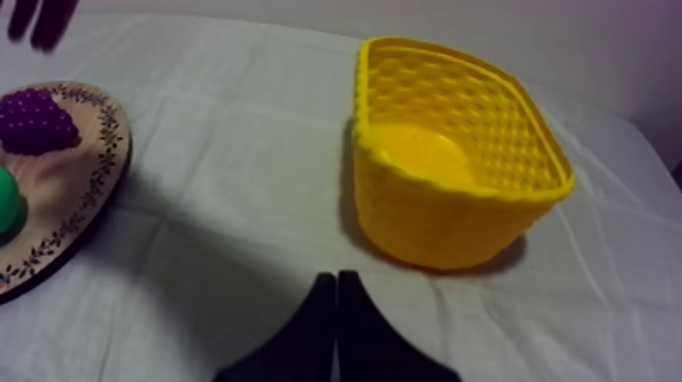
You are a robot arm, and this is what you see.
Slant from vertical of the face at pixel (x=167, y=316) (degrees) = 90
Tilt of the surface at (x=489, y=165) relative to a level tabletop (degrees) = 72
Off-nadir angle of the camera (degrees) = 44
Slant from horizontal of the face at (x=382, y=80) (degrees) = 84
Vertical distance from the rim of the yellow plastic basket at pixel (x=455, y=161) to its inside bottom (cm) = 10
